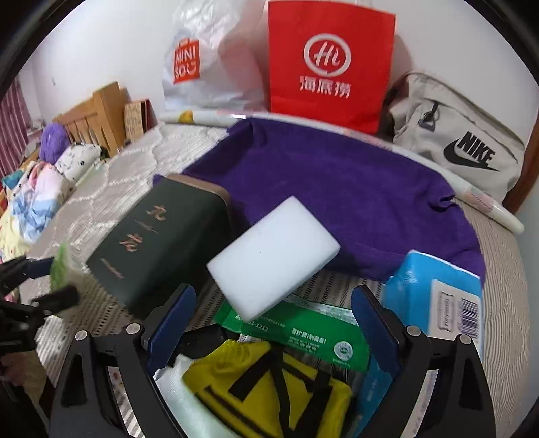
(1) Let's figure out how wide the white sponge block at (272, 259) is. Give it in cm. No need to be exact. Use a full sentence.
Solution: Measured across, the white sponge block at (272, 259) comes to 5cm.
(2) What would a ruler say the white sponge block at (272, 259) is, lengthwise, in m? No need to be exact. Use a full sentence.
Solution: The longest visible dimension of the white sponge block at (272, 259) is 0.08m.
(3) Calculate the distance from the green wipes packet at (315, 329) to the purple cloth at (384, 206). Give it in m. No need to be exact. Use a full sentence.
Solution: distance from the green wipes packet at (315, 329) to the purple cloth at (384, 206) is roughly 0.17m
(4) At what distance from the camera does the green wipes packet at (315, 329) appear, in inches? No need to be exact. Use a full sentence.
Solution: The green wipes packet at (315, 329) sits 6in from the camera.
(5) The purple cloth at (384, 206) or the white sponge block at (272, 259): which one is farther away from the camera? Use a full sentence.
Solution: As for the purple cloth at (384, 206) and the white sponge block at (272, 259), the farther away is the purple cloth.
